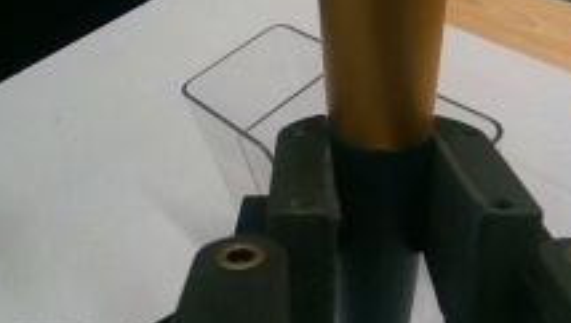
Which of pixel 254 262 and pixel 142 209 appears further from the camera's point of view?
pixel 142 209

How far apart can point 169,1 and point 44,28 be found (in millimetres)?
165

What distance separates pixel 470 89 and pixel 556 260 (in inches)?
12.42

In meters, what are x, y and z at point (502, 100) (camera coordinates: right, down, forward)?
(0.136, -0.038, 0.352)

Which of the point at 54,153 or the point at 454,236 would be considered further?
the point at 54,153

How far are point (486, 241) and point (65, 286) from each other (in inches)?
11.80

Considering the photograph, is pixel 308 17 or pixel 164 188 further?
pixel 308 17

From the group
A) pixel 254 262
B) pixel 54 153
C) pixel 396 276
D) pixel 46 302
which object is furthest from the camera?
pixel 54 153

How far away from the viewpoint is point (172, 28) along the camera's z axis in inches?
19.68

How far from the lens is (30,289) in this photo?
0.333 metres

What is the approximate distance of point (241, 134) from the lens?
22.7 cm

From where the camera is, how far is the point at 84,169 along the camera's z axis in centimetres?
39.4

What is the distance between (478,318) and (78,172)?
1.168 feet

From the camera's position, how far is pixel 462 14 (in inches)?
18.09

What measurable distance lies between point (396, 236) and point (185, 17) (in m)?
0.446

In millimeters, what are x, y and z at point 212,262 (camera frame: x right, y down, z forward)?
(-9, 12, 71)

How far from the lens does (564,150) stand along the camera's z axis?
1.025 feet

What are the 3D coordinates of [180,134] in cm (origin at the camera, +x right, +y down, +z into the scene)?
(-7.0, -1.8, 39.6)

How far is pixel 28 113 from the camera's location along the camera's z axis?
17.90 inches

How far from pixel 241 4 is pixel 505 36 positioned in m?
0.223

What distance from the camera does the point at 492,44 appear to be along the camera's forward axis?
15.44 inches

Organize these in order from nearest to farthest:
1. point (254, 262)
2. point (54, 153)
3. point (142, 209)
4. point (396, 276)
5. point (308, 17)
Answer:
point (254, 262) → point (396, 276) → point (142, 209) → point (54, 153) → point (308, 17)

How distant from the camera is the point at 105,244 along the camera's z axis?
1.126ft
